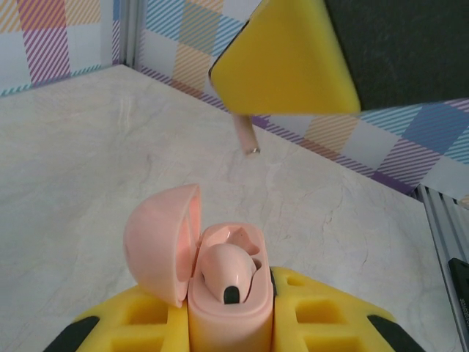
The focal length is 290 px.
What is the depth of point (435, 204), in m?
0.564
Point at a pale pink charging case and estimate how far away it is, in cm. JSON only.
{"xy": [168, 254], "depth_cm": 5.9}
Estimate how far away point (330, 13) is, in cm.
6.1
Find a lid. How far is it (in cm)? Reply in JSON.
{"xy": [162, 234], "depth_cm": 6.2}
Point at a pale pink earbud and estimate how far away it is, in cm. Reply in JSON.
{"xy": [229, 269], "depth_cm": 6.3}
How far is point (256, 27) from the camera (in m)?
0.069
